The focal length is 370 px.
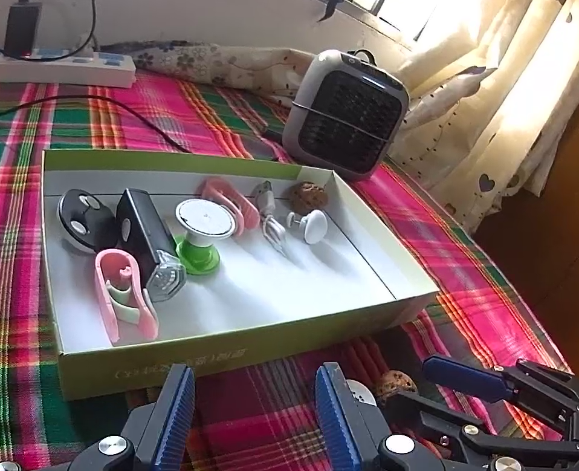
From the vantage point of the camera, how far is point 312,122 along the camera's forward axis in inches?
14.98

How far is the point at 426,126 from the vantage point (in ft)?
2.738

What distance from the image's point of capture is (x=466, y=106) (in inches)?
30.43

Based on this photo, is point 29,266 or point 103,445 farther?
point 29,266

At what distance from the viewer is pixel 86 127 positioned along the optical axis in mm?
288

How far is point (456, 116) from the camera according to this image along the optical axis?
79.4cm

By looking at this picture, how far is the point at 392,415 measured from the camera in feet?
0.552

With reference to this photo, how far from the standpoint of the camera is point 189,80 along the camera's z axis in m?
0.505

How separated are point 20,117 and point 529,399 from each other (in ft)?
1.452

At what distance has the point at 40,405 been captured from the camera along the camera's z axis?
0.371 ft

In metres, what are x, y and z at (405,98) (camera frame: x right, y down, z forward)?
(0.128, -0.151, 0.376)

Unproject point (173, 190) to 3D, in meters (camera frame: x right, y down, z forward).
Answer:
(-0.080, -0.033, 0.252)

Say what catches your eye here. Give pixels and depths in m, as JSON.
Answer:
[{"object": "white power strip", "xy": [37, 68], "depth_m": 0.321}, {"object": "shallow green-and-white box", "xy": [375, 312], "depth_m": 0.210}, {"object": "walnut", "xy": [396, 386], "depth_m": 0.181}, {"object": "round black gadget", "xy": [82, 225], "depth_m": 0.172}, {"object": "black charger", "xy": [23, 28], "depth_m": 0.296}]

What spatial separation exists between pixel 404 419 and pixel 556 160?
107.8 cm

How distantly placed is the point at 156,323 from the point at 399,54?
75.3 cm

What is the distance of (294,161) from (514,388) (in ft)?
1.019

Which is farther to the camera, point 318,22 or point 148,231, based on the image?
point 318,22

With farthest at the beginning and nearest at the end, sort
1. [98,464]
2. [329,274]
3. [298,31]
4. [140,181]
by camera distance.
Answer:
1. [298,31]
2. [329,274]
3. [140,181]
4. [98,464]
